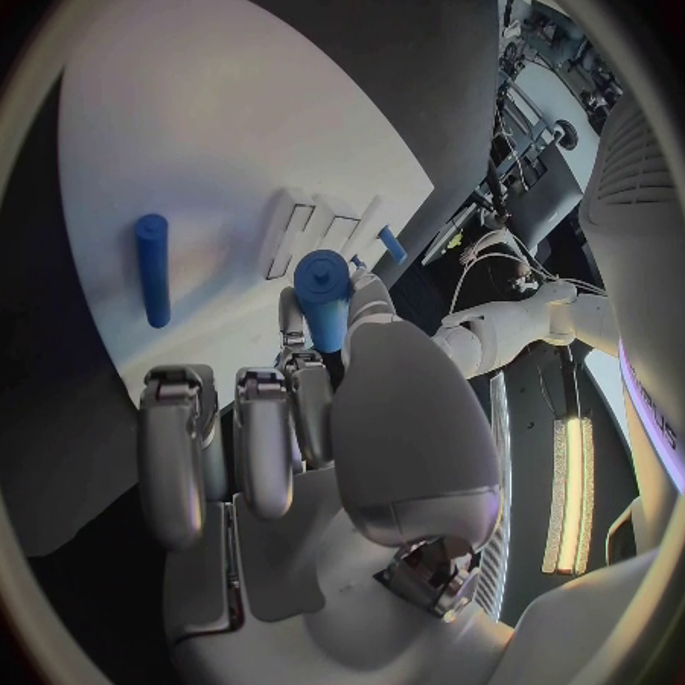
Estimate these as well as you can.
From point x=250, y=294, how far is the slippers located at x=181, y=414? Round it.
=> I can't tell, because I don't see any slippers.
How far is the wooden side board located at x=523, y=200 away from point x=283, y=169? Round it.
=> The camera can't see the wooden side board from here.
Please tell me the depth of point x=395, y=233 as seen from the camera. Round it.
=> 31 cm
